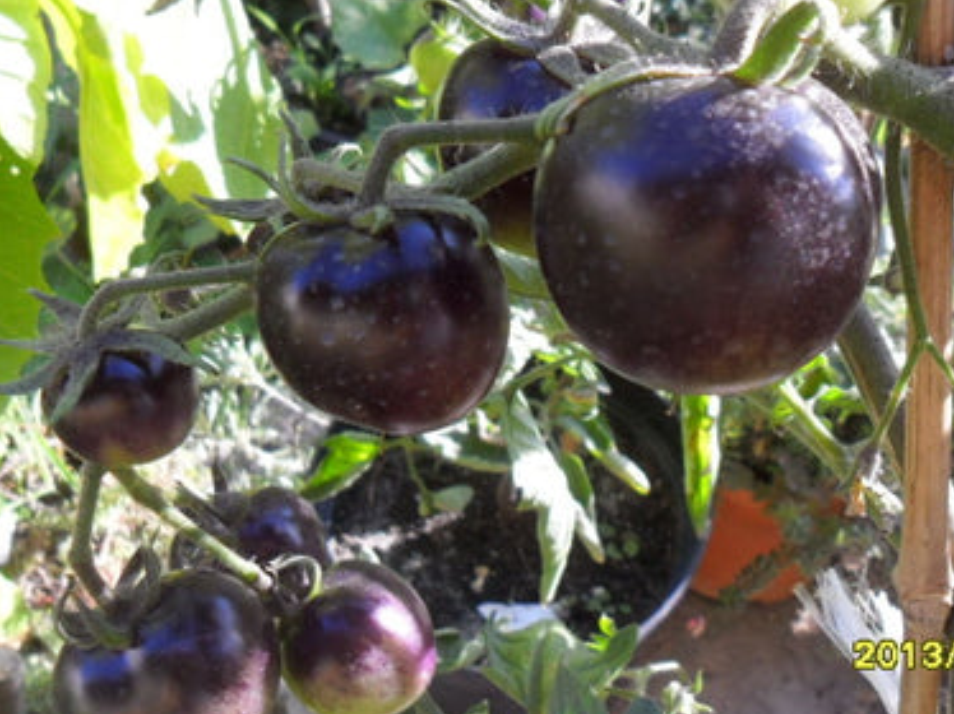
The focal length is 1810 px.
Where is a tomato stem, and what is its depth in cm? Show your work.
Position in the image: (437, 136)
Edge pixels: (363, 174), (536, 116)
Size in the image = sqrt((536 - 363)^2 + (174 - 116)^2) = 182 px
Actual size ≈ 2.5 cm
Depth = focal length * actual size / size in the image = 1810 * 2.5 / 182 = 24.9 cm
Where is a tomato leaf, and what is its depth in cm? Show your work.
Position in the image: (549, 498)
Edge pixels: (519, 401), (554, 597)
Size in the image = sqrt((554 - 519)^2 + (597 - 401)^2) = 199 px
Actual size ≈ 5.0 cm
Depth = focal length * actual size / size in the image = 1810 * 5.0 / 199 = 45.5 cm
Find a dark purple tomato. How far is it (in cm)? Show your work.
Position in the image: (707, 228)
Edge pixels: (539, 256), (878, 200)
Size in the image = sqrt((878 - 539)^2 + (256 - 200)^2) = 344 px
Actual size ≈ 4.4 cm
Depth = focal length * actual size / size in the image = 1810 * 4.4 / 344 = 23.2 cm
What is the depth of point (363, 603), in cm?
36.6
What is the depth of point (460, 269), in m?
0.260
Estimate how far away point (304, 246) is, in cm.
25.8
